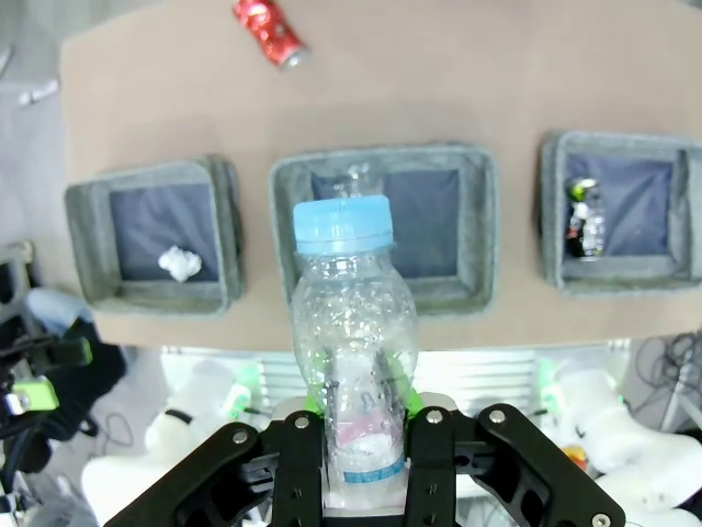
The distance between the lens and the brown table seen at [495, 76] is 48.9 cm.
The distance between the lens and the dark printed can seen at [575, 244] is 51.1 cm.
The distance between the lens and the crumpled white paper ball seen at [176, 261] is 59.9 cm.
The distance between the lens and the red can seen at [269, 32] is 46.7 cm.
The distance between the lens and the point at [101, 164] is 59.1 cm.
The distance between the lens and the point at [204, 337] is 67.1 cm.
